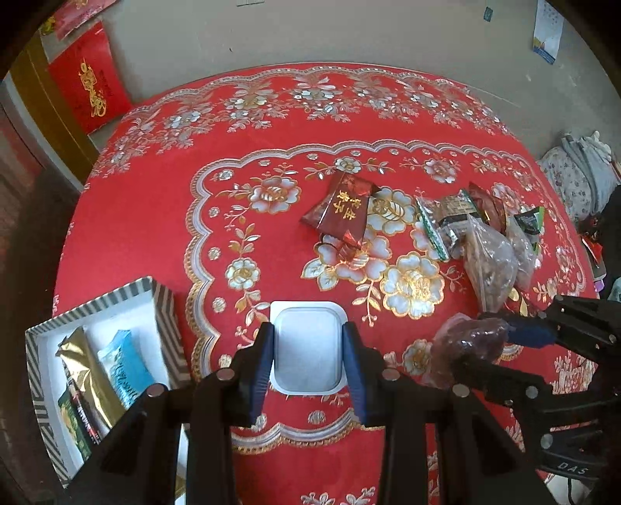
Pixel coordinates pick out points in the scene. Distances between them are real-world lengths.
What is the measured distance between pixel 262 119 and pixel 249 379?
30.1 centimetres

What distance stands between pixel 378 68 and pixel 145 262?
55.5 cm

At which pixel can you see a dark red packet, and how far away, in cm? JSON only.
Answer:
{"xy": [342, 209], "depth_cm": 18.7}

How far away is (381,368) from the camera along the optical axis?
0.08m

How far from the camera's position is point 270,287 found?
0.592ft

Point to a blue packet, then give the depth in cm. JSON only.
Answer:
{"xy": [124, 369], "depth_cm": 12.6}

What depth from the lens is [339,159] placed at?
23.6 cm

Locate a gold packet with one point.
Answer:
(89, 373)

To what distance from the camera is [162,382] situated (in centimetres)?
14.6

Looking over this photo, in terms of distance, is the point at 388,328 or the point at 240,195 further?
the point at 240,195

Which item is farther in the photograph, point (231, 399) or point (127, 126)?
point (127, 126)

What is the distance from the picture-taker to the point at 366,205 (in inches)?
7.50

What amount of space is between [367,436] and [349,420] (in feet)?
0.07

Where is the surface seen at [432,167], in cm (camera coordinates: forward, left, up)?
(24.0, -15.1, 12.0)

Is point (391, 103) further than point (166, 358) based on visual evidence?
Yes

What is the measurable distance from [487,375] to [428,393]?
1.92 inches

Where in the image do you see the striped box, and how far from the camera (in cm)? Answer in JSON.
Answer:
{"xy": [163, 307], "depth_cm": 14.6}

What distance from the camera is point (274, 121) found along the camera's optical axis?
263 millimetres

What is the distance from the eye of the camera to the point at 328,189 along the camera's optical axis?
0.649 feet

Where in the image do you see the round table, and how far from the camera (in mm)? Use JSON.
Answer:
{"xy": [136, 217], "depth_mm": 206}

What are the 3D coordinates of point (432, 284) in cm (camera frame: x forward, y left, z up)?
(18.4, -10.8, -1.4)

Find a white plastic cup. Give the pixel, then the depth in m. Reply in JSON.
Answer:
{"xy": [307, 346], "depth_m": 0.110}

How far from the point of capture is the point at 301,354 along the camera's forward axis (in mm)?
109
